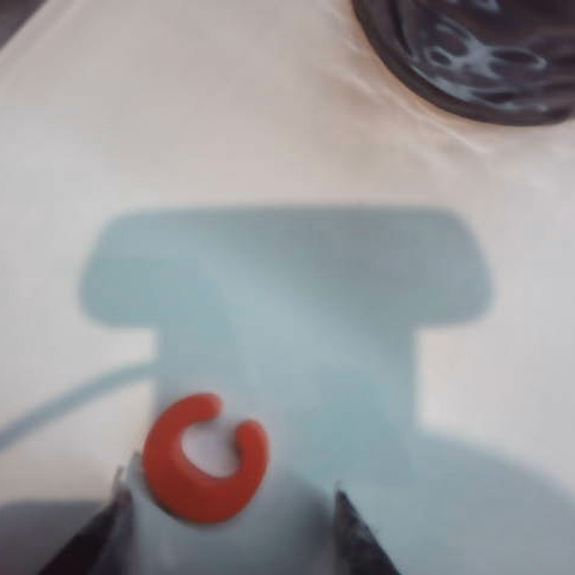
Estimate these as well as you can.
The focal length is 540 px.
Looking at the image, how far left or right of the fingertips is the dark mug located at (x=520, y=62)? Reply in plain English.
It comes to 4.8cm to the right.

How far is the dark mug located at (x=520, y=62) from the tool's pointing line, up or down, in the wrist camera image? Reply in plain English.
Jog 6.6cm up.

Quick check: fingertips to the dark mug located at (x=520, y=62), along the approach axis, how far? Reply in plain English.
3.6cm along the approach axis.

